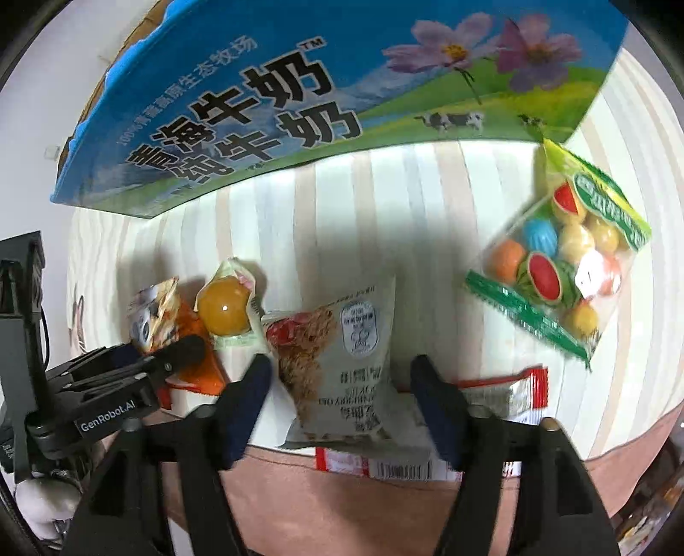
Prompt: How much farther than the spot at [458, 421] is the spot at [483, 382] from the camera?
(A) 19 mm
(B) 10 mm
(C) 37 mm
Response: (C) 37 mm

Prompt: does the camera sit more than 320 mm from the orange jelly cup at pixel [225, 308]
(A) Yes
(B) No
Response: (B) No

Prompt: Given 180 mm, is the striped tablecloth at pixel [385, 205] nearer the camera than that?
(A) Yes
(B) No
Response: (A) Yes

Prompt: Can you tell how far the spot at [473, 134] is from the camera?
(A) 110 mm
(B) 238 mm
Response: (A) 110 mm

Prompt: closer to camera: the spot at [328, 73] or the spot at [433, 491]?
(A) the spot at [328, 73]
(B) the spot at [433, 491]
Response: (A) the spot at [328, 73]

